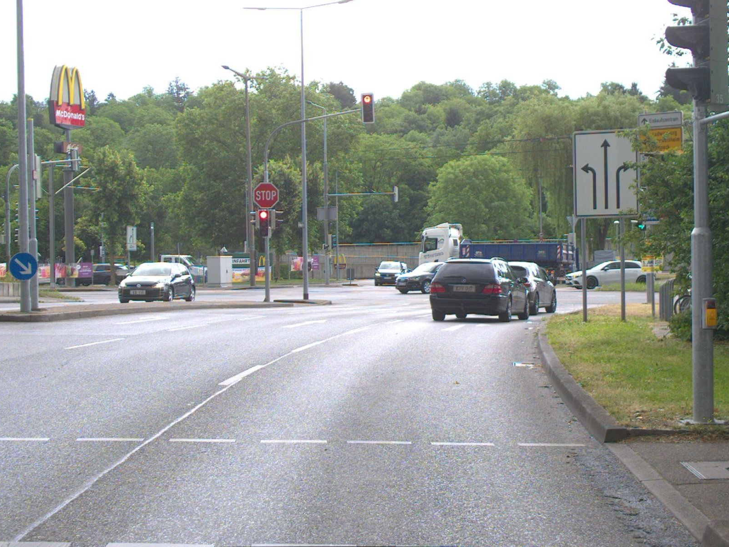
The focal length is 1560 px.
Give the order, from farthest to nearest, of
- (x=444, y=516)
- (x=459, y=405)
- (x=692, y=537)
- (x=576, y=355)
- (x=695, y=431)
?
(x=576, y=355) > (x=459, y=405) > (x=695, y=431) > (x=444, y=516) > (x=692, y=537)

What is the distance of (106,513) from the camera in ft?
29.1

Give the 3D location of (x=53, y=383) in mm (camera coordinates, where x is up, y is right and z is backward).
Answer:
(-1170, -3340, -16739)

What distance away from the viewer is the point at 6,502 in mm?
9085

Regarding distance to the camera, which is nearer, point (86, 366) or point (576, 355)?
point (86, 366)

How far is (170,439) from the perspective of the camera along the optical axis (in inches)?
476

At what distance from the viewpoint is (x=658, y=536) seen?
8.28 m

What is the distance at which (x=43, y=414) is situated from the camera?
13.7 metres

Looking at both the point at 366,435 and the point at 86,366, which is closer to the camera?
the point at 366,435

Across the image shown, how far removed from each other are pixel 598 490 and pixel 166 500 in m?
2.73

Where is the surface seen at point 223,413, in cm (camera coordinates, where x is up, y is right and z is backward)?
(-125, -127, -1404)

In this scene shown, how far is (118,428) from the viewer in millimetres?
12643

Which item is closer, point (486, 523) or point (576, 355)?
point (486, 523)

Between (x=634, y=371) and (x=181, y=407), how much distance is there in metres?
5.47

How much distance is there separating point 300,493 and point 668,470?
8.43ft

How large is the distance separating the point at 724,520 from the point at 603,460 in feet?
8.47

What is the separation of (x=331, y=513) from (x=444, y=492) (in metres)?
1.09

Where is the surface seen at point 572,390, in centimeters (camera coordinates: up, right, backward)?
(-122, 218, -1645)

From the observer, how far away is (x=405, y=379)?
712 inches

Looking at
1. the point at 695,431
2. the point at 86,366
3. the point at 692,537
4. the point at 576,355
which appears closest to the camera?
the point at 692,537

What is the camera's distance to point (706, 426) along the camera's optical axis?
1210 cm

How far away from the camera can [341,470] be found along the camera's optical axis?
10.6 m

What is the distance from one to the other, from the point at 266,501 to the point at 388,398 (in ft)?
20.9
